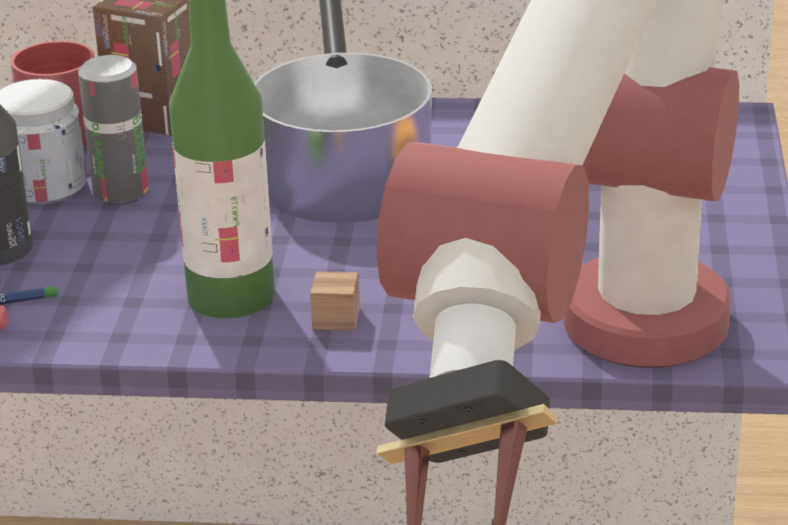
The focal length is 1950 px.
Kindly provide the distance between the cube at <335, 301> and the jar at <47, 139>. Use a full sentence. The segment joining the cube at <335, 301> and the jar at <47, 139> has a length of 0.36 meters.
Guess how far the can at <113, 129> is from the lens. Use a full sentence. Looking through the camera, the can at <113, 129> is about 1.79 meters away.
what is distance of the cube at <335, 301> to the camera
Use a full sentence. From where the picture was taken, the cube at <335, 301> is about 1.62 meters away.
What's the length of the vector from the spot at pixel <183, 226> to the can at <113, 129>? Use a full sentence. The vector from the spot at pixel <183, 226> to the can at <113, 129> has a length of 0.20 meters.
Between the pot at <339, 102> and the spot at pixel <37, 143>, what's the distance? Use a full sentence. From the pot at <339, 102> to the spot at pixel <37, 143> it is 0.30 meters.
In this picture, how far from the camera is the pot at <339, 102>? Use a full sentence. The range from the camera to the pot at <339, 102> is 1.92 meters.
